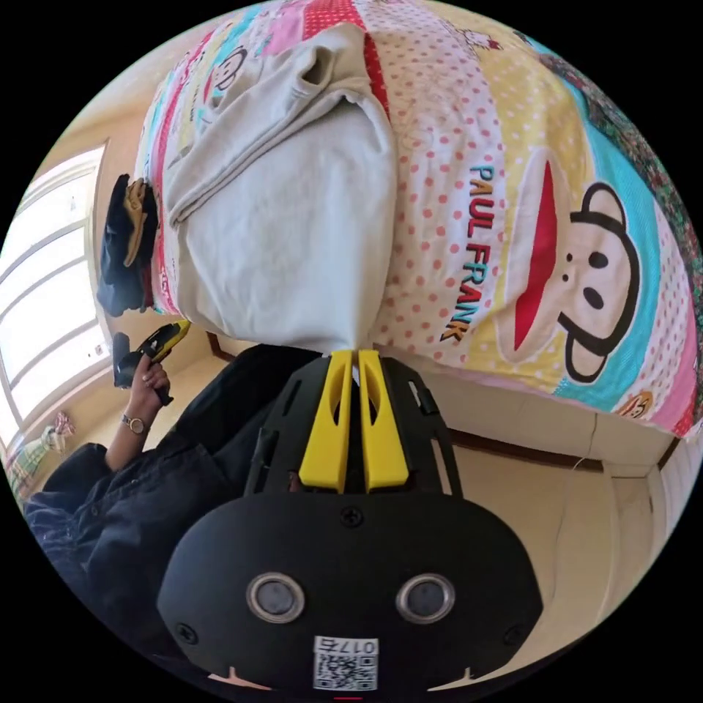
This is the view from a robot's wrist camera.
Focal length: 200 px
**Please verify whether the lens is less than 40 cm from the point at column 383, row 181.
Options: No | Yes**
Yes

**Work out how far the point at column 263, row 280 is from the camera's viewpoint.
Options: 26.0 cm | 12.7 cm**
26.0 cm

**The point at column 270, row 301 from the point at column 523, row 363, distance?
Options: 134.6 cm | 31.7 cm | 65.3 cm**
31.7 cm

